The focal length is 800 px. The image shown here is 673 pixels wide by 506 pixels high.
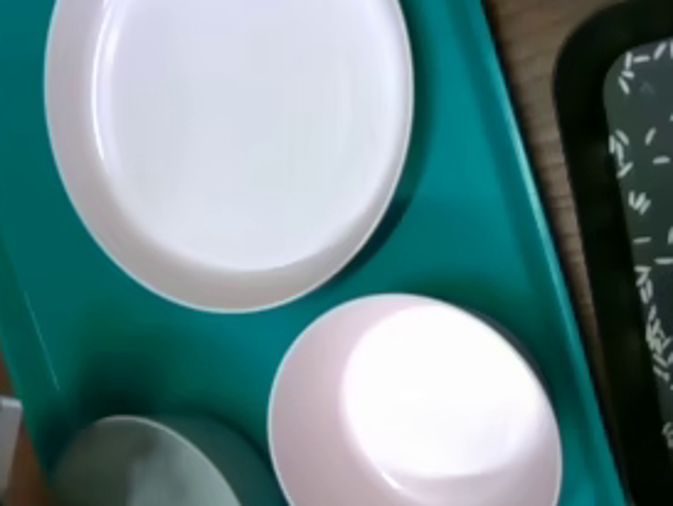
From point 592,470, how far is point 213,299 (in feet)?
0.60

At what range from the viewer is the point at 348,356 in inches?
13.59

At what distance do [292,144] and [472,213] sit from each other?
0.281 ft

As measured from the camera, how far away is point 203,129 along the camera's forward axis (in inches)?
14.76

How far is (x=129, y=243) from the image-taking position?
39.2cm

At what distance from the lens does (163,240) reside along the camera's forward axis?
0.39 m

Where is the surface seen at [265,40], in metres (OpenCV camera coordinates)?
(-0.030, -0.090, 0.355)

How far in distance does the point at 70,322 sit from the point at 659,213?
30.2cm

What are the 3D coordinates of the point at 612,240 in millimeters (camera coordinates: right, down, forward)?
(105, -5, 298)

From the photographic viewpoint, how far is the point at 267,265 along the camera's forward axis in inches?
14.52

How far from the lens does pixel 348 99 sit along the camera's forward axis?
339 millimetres

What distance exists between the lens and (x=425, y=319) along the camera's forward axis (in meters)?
0.33

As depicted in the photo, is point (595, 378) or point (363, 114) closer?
point (595, 378)

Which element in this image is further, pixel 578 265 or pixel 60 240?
pixel 60 240

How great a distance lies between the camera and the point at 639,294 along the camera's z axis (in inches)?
11.75

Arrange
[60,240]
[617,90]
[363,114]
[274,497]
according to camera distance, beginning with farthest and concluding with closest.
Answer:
1. [60,240]
2. [274,497]
3. [363,114]
4. [617,90]

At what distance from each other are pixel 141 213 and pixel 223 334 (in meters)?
0.07

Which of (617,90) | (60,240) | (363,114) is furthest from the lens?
(60,240)

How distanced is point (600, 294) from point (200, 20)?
0.21 meters

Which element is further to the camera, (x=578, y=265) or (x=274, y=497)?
(x=274, y=497)

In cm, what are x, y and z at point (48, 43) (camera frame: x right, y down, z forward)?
(-13.0, -9.5, 38.2)

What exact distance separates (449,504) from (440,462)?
0.060 ft

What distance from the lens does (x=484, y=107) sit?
0.32 meters
